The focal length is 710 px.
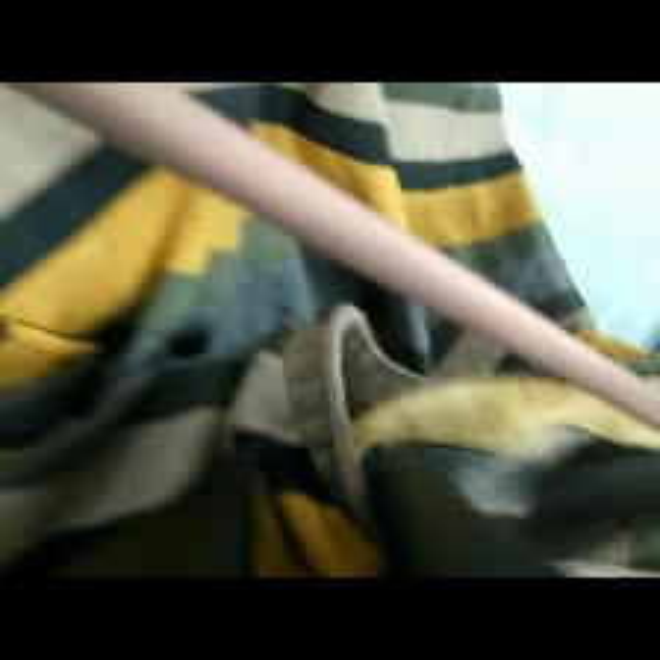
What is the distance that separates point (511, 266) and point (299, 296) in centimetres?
16.7

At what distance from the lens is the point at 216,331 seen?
0.22 meters

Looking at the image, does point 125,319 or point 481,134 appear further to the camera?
point 481,134

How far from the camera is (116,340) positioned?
19.3 cm

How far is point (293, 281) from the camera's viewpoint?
9.59 inches

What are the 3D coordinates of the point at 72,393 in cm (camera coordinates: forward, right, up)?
(18.5, -6.2, -1.3)

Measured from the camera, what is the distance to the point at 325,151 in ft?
0.82

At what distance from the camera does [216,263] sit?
0.694ft

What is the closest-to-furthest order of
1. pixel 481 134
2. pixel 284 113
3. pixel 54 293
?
1. pixel 54 293
2. pixel 284 113
3. pixel 481 134

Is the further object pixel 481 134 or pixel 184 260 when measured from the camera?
pixel 481 134

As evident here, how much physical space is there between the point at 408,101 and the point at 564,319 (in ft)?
0.50

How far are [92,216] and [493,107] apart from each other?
0.807 feet

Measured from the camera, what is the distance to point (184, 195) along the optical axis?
0.19 metres

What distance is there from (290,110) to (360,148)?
0.03 m

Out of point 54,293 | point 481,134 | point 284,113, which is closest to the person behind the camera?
point 54,293

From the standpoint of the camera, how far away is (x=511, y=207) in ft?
1.22

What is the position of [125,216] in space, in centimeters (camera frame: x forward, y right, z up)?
(18.3, -4.7, 3.3)

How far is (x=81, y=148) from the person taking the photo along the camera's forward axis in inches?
6.70

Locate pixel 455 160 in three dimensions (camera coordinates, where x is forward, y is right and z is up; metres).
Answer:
(0.335, 0.069, 0.087)

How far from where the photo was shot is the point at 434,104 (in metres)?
0.31

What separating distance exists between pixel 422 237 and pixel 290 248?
0.11m

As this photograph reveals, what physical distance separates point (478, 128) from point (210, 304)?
0.20 meters
